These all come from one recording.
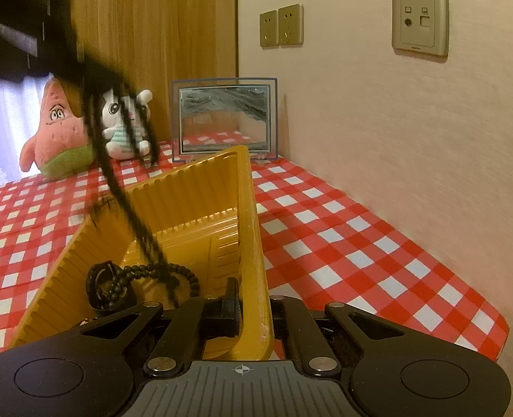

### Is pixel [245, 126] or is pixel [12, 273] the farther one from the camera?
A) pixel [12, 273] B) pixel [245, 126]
B

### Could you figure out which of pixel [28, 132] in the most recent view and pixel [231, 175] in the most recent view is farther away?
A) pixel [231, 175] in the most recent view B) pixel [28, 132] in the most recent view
B

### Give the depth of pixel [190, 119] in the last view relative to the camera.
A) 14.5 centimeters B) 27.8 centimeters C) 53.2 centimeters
C

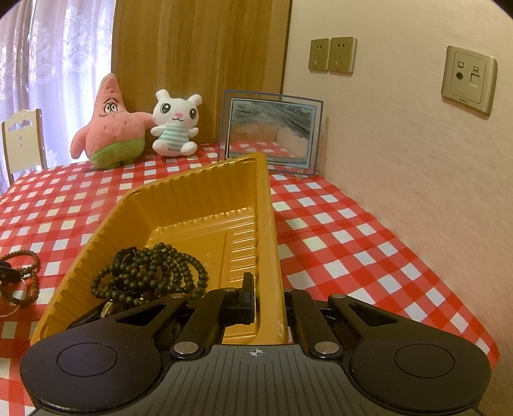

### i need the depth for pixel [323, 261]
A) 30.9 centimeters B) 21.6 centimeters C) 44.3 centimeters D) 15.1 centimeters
A

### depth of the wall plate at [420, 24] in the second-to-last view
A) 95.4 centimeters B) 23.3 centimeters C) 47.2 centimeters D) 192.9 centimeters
B

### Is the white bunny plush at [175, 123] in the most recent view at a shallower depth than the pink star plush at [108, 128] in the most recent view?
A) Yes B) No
B

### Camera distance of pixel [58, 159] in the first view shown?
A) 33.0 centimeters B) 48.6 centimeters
B

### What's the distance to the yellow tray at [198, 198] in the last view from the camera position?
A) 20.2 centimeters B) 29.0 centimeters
B

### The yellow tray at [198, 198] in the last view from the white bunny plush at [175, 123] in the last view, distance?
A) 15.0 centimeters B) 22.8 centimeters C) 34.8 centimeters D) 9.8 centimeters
C

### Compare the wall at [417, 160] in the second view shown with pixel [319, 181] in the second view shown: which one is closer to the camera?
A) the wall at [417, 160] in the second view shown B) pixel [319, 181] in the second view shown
A

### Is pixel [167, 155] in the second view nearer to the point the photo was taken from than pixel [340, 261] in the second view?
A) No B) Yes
A

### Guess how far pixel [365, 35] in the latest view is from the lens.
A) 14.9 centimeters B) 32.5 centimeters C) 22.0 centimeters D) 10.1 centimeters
B

